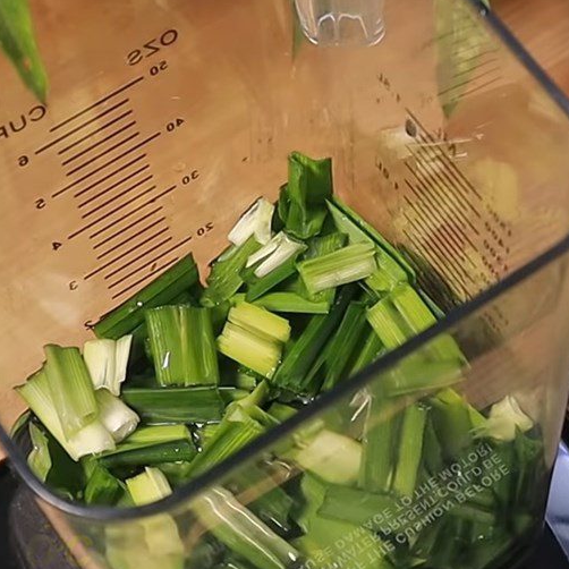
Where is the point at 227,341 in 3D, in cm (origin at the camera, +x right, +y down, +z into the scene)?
(-2, 2, 49)

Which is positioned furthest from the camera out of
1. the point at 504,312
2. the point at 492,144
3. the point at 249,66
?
the point at 249,66

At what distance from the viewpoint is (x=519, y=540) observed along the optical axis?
19.9 inches

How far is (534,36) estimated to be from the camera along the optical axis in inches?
27.2

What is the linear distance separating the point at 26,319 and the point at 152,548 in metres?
0.17

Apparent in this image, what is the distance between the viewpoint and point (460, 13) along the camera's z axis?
396mm

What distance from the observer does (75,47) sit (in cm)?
50

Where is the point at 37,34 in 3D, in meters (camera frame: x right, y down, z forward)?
(-0.09, -0.09, 0.50)

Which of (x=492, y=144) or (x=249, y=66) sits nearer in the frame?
(x=492, y=144)

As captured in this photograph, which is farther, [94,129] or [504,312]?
[94,129]

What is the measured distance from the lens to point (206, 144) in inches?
20.9

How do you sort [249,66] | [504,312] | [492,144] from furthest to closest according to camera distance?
[249,66], [492,144], [504,312]

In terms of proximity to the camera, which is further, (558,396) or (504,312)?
(558,396)

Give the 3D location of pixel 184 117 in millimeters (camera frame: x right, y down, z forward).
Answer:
(-40, -66, 519)

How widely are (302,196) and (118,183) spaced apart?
7 cm

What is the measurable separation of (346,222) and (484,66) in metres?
0.13

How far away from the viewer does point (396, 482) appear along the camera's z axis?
414 mm

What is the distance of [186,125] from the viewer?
522mm

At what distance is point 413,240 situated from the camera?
1.69 feet

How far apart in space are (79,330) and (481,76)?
0.20 m

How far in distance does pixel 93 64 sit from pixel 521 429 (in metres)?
0.21

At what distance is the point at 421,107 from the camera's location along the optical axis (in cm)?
48

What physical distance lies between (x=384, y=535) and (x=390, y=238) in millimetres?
138
